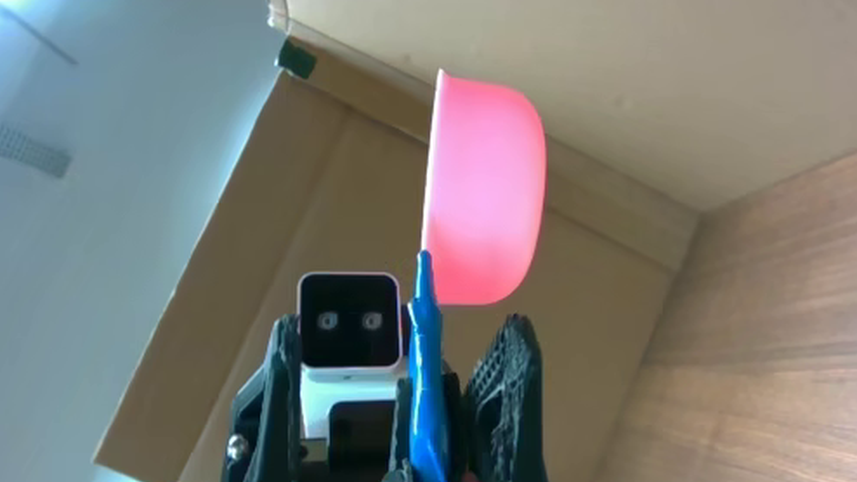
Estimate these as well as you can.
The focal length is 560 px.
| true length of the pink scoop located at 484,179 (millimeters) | 59 |
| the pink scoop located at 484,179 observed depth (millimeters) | 147 |
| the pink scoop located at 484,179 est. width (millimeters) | 32 |
